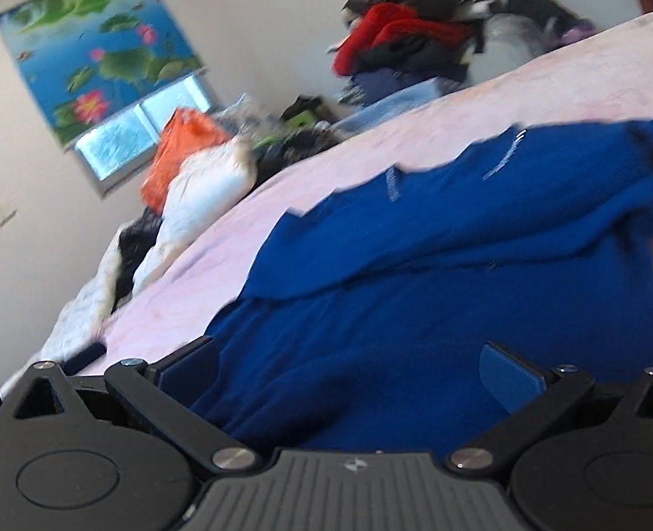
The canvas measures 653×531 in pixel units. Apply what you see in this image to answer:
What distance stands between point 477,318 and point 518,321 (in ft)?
0.087

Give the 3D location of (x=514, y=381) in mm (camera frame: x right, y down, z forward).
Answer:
(51, 32, 99)

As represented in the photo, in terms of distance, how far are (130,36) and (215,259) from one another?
8.332ft

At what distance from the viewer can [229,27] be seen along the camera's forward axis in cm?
280.5

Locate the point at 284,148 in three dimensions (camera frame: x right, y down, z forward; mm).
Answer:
(-114, -306, 1032)

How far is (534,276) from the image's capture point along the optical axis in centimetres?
20.7

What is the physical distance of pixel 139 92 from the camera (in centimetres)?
233.7

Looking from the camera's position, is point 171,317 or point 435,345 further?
point 171,317

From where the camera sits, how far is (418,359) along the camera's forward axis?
19.4 centimetres

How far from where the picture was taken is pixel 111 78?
2193 millimetres

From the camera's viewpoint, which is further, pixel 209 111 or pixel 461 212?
pixel 209 111

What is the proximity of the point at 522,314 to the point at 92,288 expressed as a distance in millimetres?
1312

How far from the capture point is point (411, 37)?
161.0 cm

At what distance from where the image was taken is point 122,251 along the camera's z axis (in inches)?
47.37

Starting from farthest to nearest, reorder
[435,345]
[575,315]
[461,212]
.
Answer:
[461,212], [435,345], [575,315]

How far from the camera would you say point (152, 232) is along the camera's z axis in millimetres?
1170

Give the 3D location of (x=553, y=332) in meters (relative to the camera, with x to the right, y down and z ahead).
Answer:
(0.106, 0.033, 0.167)

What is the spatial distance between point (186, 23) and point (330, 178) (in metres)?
2.742

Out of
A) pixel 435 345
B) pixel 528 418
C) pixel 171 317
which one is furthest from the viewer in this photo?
pixel 171 317

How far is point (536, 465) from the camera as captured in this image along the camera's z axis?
51mm

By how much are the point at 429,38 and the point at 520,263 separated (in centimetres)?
176.8

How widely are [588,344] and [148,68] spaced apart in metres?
2.951

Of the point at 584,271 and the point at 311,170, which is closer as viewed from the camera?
the point at 584,271
